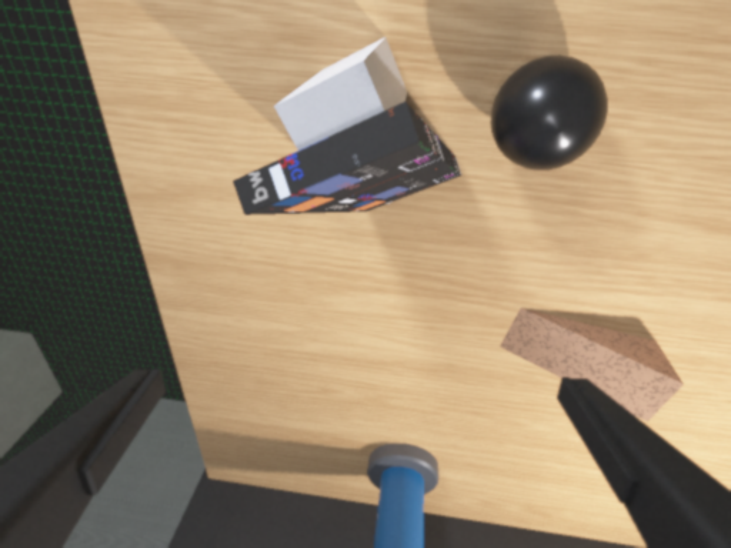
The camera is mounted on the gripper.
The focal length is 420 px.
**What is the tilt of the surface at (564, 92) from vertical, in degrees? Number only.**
55

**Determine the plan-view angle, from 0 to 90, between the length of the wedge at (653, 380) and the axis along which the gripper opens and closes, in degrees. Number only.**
11

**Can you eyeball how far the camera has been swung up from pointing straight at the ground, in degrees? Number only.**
35

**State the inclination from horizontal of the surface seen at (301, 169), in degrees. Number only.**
27

